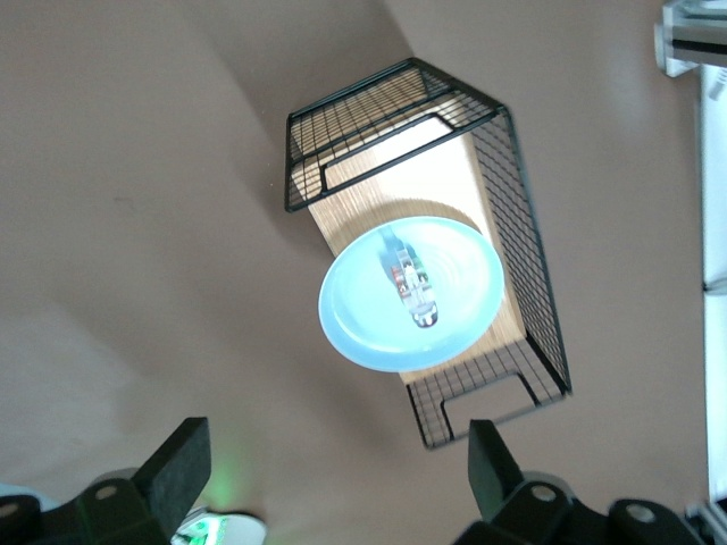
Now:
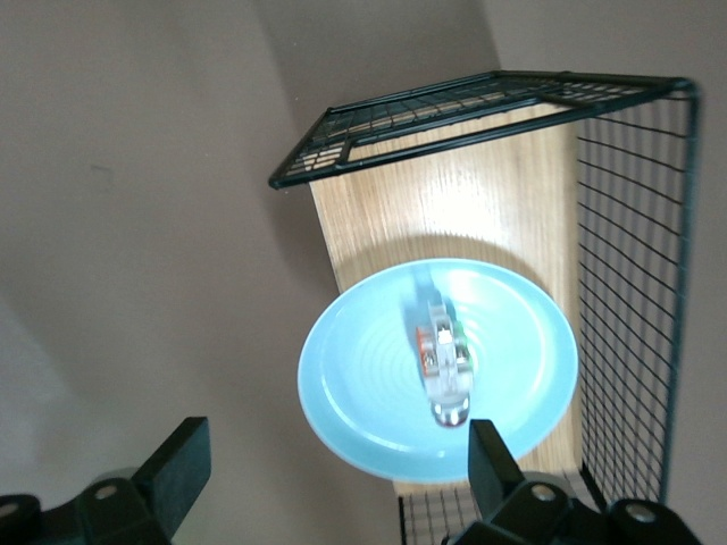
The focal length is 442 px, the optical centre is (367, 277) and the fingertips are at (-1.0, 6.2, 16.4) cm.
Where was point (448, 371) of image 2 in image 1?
[416, 291]
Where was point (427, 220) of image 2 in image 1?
[382, 195]
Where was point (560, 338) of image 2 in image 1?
[487, 253]
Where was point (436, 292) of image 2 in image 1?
[399, 241]
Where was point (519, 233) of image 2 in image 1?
[445, 190]
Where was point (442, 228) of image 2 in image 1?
[393, 198]
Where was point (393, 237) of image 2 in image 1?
[362, 211]
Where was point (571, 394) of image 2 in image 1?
[504, 289]
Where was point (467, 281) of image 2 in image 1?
[417, 229]
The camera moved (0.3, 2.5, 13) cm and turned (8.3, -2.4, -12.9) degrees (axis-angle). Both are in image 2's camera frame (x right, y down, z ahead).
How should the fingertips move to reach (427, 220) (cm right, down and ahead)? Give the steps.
Same point in image 1: (382, 195)
Lens distortion: small
With the camera's turn undone = (382, 195) rotated by (-8.3, 2.4, 12.9) degrees = (411, 267)
Disparity in y = 267 − 220 = 47 px
Pixels from centre = 267 − 277 = -10 px
Depth = (focal length × move down − pixels from centre × move ahead) ÷ disparity = (442 × 2.5 − (-10) × 13) ÷ 47 = (1105 − (-130)) ÷ 47 = 1235 ÷ 47 = 26.3 cm
Right of the camera = (x − centre x) × depth ÷ focal length = (427 − 367) × 26.3 ÷ 442 = 3.6 cm
Down from the camera = (y − centre y) × depth ÷ focal length = (220 − 277) × 26.3 ÷ 442 = -3.4 cm
Offset = (right, down, depth) − fingertips = (3.6, -3.4, 26.3) − (-1.0, 6.2, 16.4) = (4.6, -9.6, 9.9) cm
Between the fingers? no
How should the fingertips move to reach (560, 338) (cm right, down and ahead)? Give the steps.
Same point in image 1: (487, 253)
Lens distortion: small
With the camera's turn undone = (487, 253) rotated by (-8.3, 2.4, 12.9) degrees = (503, 347)
Disparity in x = 503 − 560 = -57 px
Pixels from centre = 503 − 367 = 136 px
Depth = (focal length × move right − pixels from centre × move ahead) ÷ disparity = (442 × 0.3 − 136 × 13) ÷ (-57) = (132.6 − 1768) ÷ (-57) = -1635.4 ÷ (-57) = 28.7 cm
Right of the camera = (x − centre x) × depth ÷ focal length = (560 − 367) × 28.7 ÷ 442 = 12.5 cm
Down from the camera = (y − centre y) × depth ÷ focal length = (338 − 277) × 28.7 ÷ 442 = 4.0 cm
Offset = (right, down, depth) − fingertips = (12.5, 4.0, 28.7) − (-1.0, 6.2, 16.4) = (13.5, -2.2, 12.3) cm
Between the fingers? no
